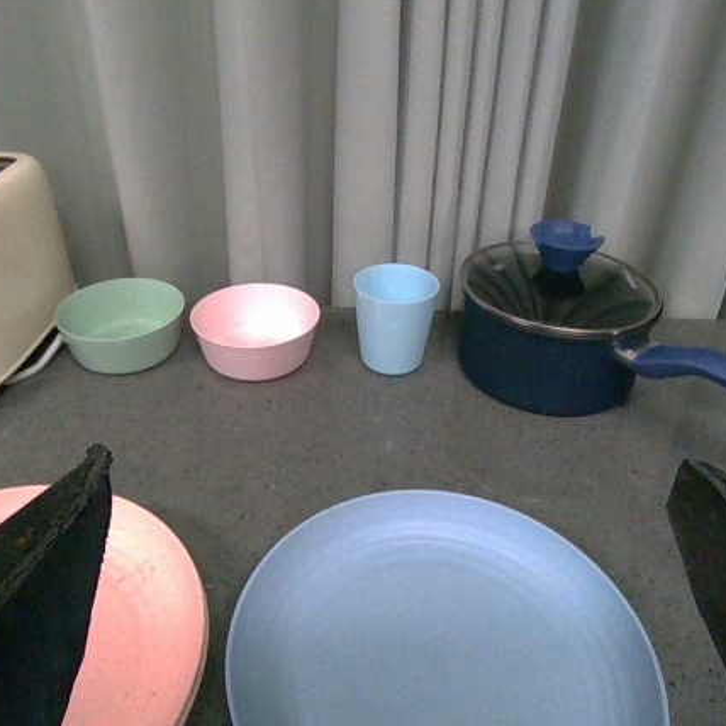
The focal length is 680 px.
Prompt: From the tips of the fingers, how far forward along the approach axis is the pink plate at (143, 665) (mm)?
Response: 145

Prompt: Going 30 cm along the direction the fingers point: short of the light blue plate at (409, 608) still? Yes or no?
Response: no

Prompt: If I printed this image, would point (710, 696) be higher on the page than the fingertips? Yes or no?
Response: no

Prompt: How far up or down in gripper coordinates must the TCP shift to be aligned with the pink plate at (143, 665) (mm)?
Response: down by 269

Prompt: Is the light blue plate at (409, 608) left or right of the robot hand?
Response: right

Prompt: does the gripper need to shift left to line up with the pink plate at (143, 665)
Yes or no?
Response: yes

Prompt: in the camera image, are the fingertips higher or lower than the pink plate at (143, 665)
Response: higher

